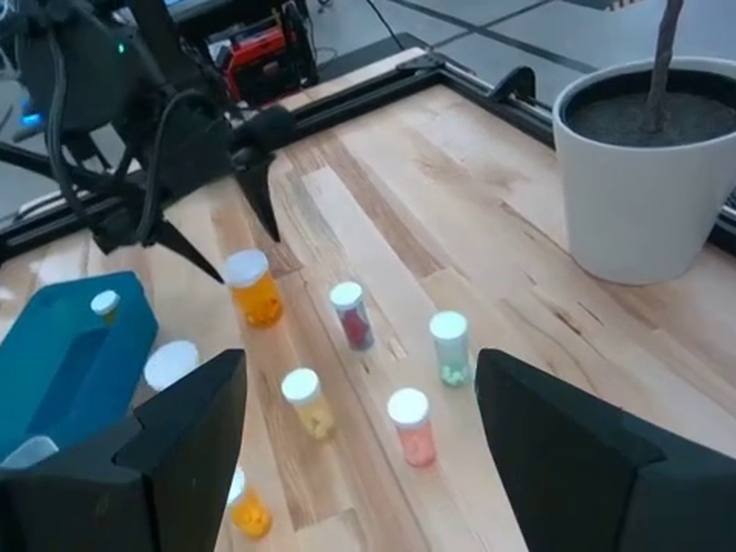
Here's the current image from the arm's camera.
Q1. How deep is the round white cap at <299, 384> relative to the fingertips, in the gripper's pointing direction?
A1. 21.0 cm

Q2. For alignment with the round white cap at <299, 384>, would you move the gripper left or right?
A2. Left

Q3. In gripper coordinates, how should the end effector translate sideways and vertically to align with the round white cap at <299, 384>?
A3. Left 2.2 cm and down 13.5 cm

